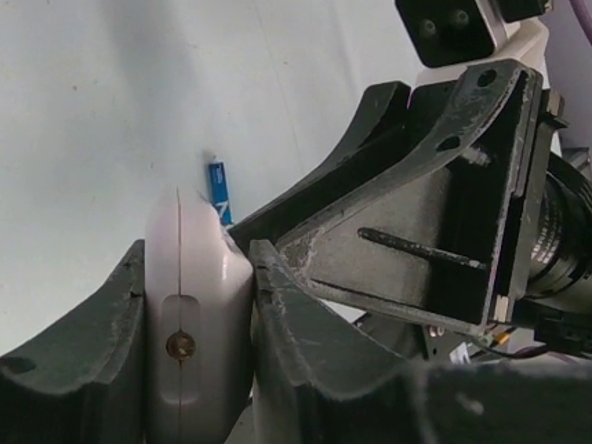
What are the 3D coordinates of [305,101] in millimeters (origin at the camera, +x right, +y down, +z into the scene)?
(6, -92, 453)

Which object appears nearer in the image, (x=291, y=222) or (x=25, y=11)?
(x=291, y=222)

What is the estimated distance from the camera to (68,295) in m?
0.325

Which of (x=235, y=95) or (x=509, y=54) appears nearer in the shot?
(x=509, y=54)

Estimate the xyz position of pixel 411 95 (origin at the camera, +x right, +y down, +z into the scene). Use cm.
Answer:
(5.2, -5.8, 27.5)

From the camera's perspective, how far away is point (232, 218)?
40.8 centimetres

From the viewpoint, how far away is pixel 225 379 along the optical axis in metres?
0.108

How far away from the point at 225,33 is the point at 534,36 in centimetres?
20.6

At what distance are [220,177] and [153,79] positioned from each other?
0.077 m

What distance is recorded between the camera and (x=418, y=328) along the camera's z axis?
0.562m

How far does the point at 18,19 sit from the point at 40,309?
0.520 feet

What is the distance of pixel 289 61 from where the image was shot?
17.36 inches

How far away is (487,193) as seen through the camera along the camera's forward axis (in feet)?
0.733

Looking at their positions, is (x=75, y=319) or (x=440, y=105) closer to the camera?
(x=75, y=319)

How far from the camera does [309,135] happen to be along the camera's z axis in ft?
1.502

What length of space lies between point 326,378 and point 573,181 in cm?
22.9

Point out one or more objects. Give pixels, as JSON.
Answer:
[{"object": "blue battery", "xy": [218, 192]}]

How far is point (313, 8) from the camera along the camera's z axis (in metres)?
0.457
